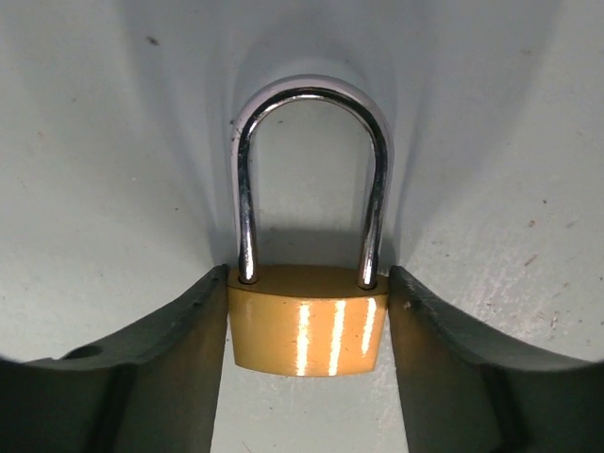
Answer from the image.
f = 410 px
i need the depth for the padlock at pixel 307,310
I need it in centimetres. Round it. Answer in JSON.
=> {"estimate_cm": 14}
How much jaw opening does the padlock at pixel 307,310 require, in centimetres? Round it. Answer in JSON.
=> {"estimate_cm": 5}
